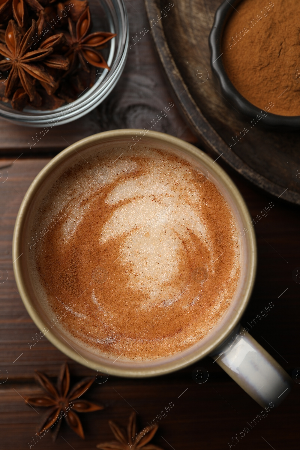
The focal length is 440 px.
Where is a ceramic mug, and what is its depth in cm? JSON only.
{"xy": [226, 329], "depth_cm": 14.5}
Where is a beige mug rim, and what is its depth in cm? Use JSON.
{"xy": [186, 150], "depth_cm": 14.7}
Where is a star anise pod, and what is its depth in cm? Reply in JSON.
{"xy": [63, 401], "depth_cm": 20.3}
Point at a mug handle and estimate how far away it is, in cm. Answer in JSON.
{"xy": [253, 368], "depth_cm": 14.5}
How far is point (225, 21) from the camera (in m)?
0.182
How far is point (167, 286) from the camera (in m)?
0.170
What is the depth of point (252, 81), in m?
0.183
